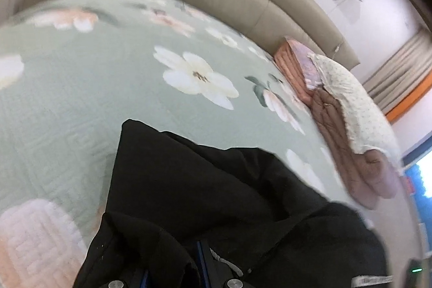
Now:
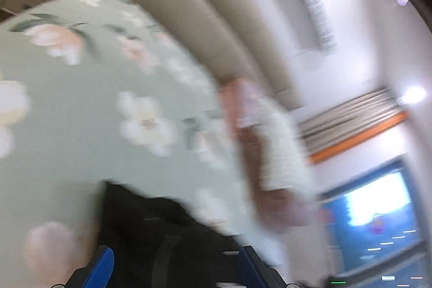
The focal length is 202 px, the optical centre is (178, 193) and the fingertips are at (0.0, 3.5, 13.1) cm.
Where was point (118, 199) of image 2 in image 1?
[151, 149]
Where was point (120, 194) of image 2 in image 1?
[155, 142]
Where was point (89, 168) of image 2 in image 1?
[116, 122]
